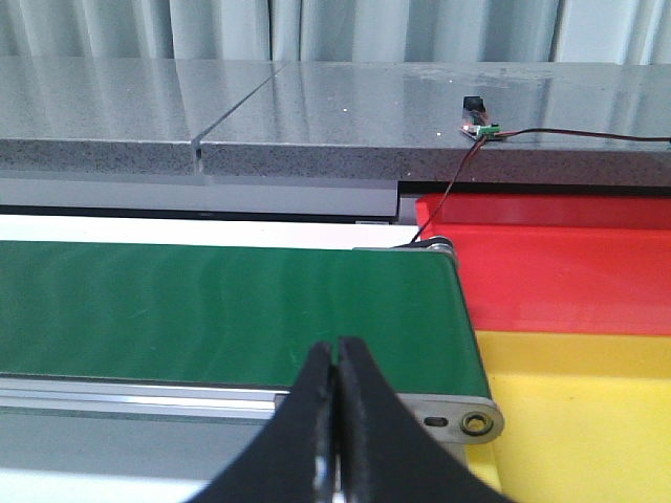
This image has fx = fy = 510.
If I wanted my jaws lined up with the red tray located at column 566, row 279, how far would I slide sideways? (Unit: cm) No need to be exact.
Answer:
right: 21 centimeters
Give me the in-plane correction for aiming the gripper at the yellow tray located at column 587, row 419. (Unit: cm) No need to be exact.
Answer:
right: 16 centimeters / down: 15 centimeters
Advance the TCP 80 centimeters along its approach direction: would it remain short of the red tray located at column 566, row 279?
Answer:
no
Along the approach axis only, how far from the fingertips to the yellow tray located at column 587, row 419? (Unit: cm) No need to be exact.
Answer:
17 centimeters
